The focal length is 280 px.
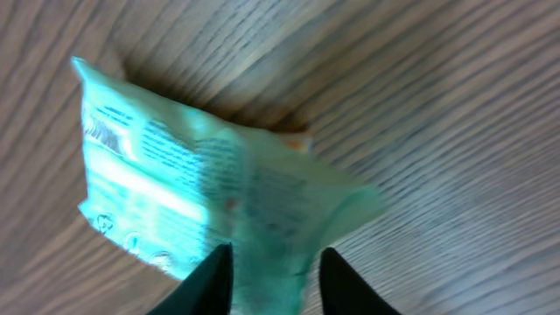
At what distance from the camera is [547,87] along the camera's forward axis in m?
0.120

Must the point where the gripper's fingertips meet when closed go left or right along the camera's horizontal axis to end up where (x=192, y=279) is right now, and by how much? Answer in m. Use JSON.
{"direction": "left", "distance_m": 0.020}

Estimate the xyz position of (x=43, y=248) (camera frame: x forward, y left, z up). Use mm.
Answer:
(190, 158, -62)

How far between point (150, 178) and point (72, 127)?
7.6 cm

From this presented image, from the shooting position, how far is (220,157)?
10.7 centimetres

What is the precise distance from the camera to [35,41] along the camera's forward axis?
13.7cm

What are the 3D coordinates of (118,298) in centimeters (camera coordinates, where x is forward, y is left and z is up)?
(20.1, 11.3, -10.2)

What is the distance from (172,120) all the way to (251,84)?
0.135 feet

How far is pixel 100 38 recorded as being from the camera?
134 millimetres

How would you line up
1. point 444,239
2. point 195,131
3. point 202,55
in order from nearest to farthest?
point 195,131
point 202,55
point 444,239

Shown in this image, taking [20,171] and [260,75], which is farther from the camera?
[20,171]

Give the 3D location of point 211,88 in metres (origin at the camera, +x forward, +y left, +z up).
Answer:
(0.137, 0.032, 0.033)

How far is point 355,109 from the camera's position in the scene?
0.436 ft

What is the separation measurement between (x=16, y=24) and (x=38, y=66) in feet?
0.063

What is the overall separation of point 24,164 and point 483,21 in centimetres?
24.6

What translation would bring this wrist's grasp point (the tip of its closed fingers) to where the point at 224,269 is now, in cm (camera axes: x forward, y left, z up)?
(-1.4, 1.5, 0.2)

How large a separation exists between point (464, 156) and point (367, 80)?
0.060 meters

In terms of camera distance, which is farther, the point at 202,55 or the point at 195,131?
the point at 202,55

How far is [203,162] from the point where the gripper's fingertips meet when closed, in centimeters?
4.5

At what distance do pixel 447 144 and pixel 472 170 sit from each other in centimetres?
1.9

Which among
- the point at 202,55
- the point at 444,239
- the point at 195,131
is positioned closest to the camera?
the point at 195,131

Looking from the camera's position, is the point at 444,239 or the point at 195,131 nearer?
the point at 195,131

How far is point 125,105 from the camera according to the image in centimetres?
11.0

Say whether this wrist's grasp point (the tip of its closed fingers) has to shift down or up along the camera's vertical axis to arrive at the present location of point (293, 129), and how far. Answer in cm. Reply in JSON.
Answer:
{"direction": "up", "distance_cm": 4.8}

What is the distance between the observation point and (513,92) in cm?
12.2

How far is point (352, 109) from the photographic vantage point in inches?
5.24

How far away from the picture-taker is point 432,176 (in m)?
0.140
